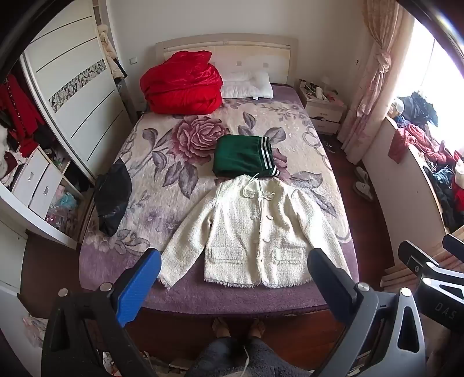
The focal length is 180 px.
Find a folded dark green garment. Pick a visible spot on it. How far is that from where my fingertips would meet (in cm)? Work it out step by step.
Where the fingertips would meet: at (230, 244), depth ~ 13.1 cm
Folded dark green garment: at (243, 156), depth ~ 91.6 cm
Forward = object depth - fingertip depth = 91.6 - 13.1 = 78.5 cm
Right of the fingertips ~ 6.9 cm
Down from the fingertips ~ -25.3 cm
Total distance = sqrt(forward**2 + right**2 + down**2) = sqrt(78.5**2 + 6.9**2 + (-25.3)**2) = 82.8 cm
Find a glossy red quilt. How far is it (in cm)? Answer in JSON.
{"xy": [181, 82], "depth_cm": 107.9}
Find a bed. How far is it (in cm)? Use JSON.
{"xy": [202, 293], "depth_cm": 63.7}
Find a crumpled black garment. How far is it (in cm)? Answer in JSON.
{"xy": [111, 199], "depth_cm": 79.2}
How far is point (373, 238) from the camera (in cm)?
111.7
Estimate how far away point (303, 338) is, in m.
0.81
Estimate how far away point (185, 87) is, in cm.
109.7
